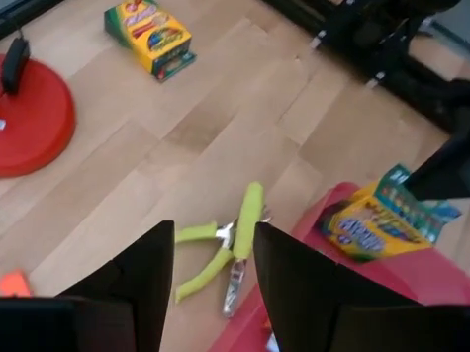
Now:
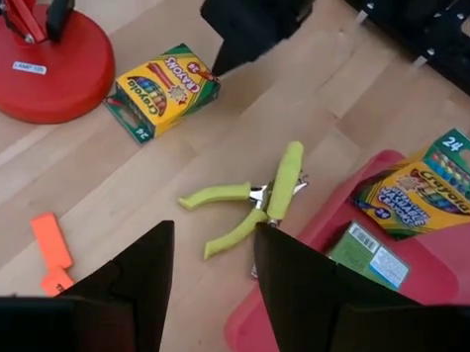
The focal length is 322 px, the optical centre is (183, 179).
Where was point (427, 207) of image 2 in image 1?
[383, 234]
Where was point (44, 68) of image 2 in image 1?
[2, 122]
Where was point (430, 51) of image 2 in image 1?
[380, 75]
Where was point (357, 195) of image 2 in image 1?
[320, 223]
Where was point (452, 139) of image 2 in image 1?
[399, 173]
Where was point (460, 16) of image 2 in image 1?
[403, 37]
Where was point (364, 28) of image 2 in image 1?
[318, 53]
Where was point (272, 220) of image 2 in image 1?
[238, 259]
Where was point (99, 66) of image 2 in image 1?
[59, 116]
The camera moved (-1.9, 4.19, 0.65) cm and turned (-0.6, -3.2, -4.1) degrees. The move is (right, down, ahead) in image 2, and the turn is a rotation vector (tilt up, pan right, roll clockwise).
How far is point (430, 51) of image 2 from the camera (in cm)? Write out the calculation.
In image 1: (380, 75)
Lens distortion: small
With the camera's turn undone = (380, 75) rotated by (0.6, 3.2, 4.1) degrees = (414, 83)
Disparity in y = 83 − 51 = 32 px
Pixels from centre = 83 − 179 = -96 px
Depth = (focal length × move down − pixels from centre × move ahead) ÷ disparity = (322 × 4.19 − (-96) × 0.65) ÷ 32 = (1349.18 − (-62.4)) ÷ 32 = 1411.58 ÷ 32 = 44.1 cm
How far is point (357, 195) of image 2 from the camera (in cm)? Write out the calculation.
In image 1: (320, 223)
Lens distortion: small
With the camera's turn undone = (320, 223) rotated by (0.6, 3.2, 4.1) degrees = (338, 231)
Disparity in y = 231 − 195 = 36 px
Pixels from centre = 231 − 179 = 52 px
Depth = (focal length × move down − pixels from centre × move ahead) ÷ disparity = (322 × 4.19 − 52 × 0.65) ÷ 36 = (1349.18 − 33.8) ÷ 36 = 1315.38 ÷ 36 = 36.5 cm
